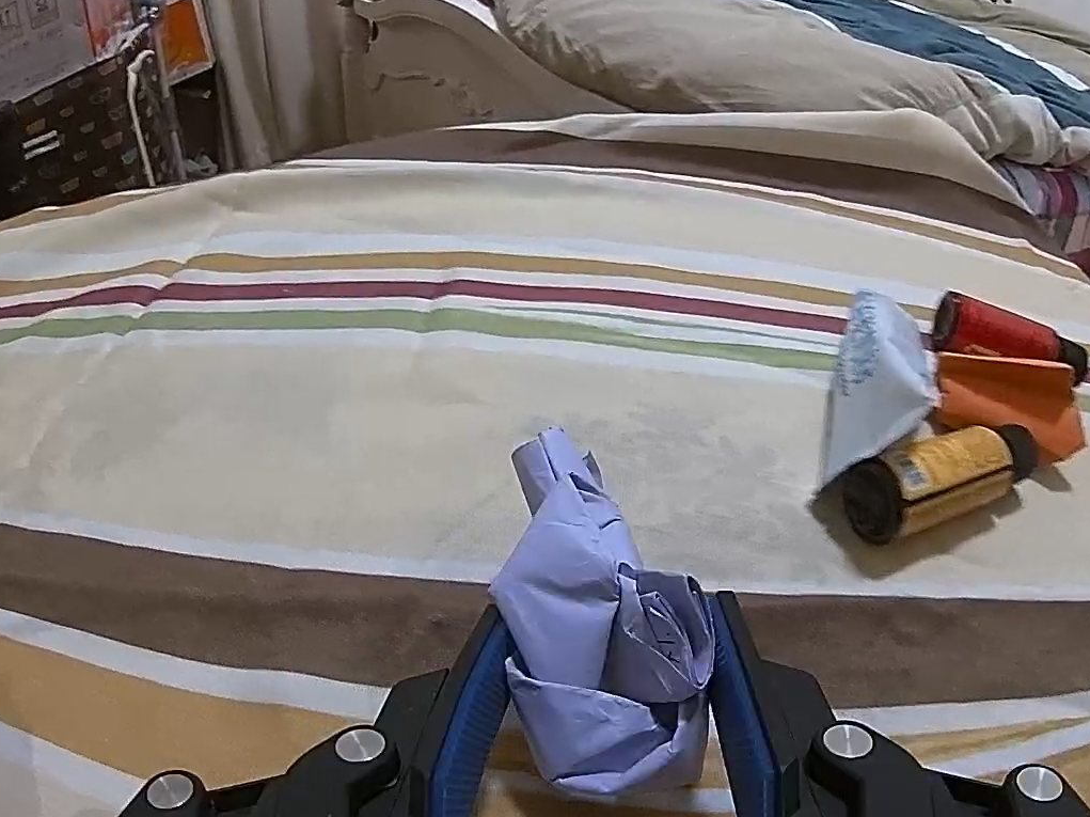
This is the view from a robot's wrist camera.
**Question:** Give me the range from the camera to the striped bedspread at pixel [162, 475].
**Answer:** 6.2 inches

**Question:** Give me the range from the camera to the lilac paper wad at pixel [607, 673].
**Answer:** 4.1 inches

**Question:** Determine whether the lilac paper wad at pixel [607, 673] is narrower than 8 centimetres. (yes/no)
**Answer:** yes

